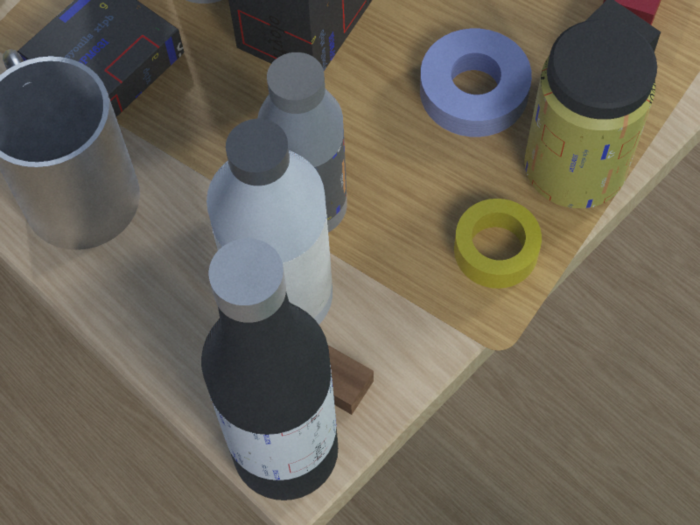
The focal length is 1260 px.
Check whether the mug near (x=52, y=129) lies at a greater depth than the spot at (x=297, y=225). Yes or no?

Yes

From the spot at (x=62, y=294), how far is the jar near (x=590, y=113)?

~0.328 m

Between the mug near (x=52, y=129) and the spot at (x=450, y=412), what's the distance?

Looks like 1.013 m.

